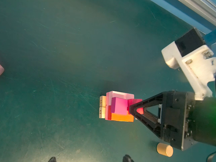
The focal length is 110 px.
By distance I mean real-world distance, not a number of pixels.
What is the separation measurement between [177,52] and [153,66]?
0.751 ft

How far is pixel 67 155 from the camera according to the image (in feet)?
0.681

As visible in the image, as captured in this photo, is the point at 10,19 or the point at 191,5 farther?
the point at 191,5

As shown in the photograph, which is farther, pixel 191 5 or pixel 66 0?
pixel 191 5

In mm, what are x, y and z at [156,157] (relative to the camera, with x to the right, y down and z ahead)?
(141, 211, 336)

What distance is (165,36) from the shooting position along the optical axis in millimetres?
464

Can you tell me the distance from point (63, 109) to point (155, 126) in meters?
0.171

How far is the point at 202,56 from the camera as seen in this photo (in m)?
0.172

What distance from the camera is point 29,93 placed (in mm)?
194

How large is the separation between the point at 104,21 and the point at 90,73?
149 millimetres

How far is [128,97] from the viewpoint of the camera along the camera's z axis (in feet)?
0.862

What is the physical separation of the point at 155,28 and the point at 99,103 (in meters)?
0.328

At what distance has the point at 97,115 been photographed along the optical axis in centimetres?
26.3

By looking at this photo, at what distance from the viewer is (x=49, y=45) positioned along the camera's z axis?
0.234m

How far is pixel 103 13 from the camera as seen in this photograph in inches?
13.09

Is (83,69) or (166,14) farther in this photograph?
(166,14)

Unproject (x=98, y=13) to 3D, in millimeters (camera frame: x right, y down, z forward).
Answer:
(-28, -166, 323)

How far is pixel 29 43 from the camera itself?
214mm

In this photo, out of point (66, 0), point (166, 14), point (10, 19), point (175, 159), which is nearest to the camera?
point (10, 19)

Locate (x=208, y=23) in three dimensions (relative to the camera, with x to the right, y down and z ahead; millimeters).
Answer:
(400, -213, 568)

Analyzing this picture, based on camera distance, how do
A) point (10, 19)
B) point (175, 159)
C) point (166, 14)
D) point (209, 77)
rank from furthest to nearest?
point (166, 14), point (175, 159), point (10, 19), point (209, 77)

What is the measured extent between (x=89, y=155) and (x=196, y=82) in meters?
0.224

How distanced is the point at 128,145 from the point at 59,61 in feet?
0.850
